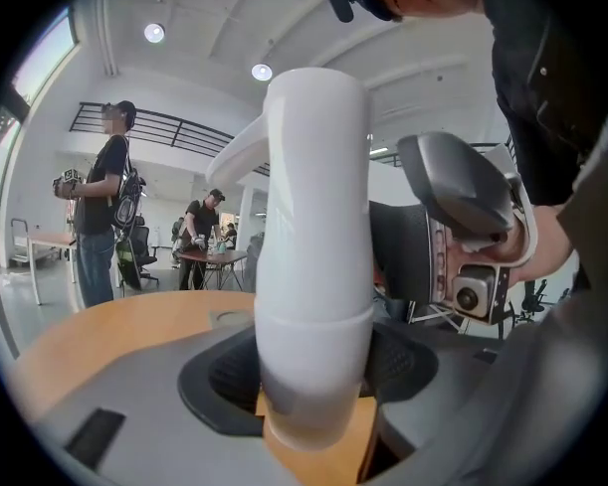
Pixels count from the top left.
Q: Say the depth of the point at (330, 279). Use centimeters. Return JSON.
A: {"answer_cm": 17.1}
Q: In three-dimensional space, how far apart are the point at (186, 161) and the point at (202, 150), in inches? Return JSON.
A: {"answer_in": 28.6}
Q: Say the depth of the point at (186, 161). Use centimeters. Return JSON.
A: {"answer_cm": 375.2}
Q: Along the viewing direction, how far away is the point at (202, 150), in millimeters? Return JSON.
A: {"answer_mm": 4125}
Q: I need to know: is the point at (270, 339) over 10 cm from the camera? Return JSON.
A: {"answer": true}
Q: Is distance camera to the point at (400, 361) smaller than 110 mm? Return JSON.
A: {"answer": false}
